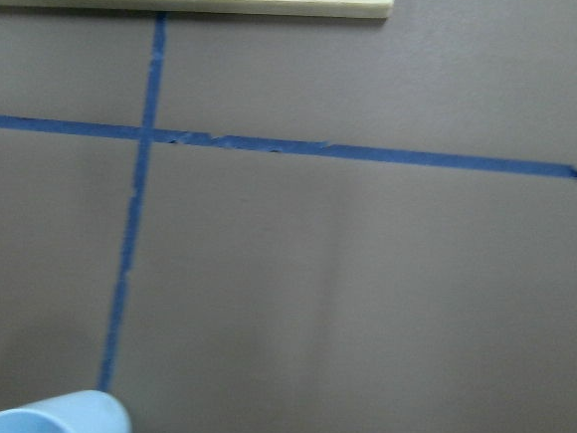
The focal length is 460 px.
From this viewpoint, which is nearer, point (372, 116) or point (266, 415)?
point (266, 415)

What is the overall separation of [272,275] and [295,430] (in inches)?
4.21

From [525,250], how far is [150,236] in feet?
0.877

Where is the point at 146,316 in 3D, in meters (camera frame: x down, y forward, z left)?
(0.071, 0.327, 0.101)

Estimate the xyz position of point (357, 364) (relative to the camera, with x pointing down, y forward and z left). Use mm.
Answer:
(103, 320, -48)

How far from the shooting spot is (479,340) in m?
0.320

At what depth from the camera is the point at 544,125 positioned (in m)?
0.334

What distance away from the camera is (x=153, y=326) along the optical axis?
32.6cm

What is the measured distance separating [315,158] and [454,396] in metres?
0.191

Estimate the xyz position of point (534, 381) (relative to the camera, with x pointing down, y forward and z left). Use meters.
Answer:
(0.113, 0.316, -0.168)

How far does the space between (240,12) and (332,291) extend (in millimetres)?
219

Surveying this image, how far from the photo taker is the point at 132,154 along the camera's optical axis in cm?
34.0

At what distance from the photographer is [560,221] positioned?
32.7cm

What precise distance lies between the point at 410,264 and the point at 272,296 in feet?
0.329

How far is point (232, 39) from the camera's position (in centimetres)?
34.8

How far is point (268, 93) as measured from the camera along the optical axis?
0.343 metres

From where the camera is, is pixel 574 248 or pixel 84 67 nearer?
pixel 574 248

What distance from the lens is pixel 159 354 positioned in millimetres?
324

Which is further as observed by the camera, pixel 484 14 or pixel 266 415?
pixel 484 14

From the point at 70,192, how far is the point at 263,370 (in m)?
0.191

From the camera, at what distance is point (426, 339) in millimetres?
321
